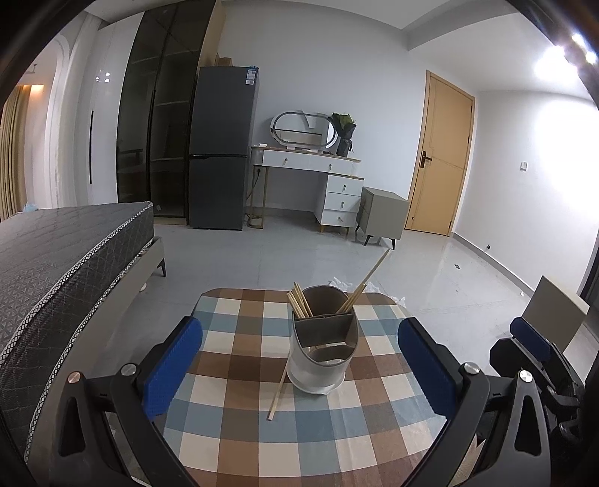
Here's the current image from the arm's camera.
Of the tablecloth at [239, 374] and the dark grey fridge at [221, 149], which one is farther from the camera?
The dark grey fridge, by depth.
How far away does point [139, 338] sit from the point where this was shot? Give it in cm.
77 cm, roughly.
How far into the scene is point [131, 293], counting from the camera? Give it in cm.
Somewhere near 80 cm.
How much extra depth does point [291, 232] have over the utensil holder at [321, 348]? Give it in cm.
It's 177 cm deeper.
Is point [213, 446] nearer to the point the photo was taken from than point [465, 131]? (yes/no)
Yes.
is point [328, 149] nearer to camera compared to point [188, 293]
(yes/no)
No.
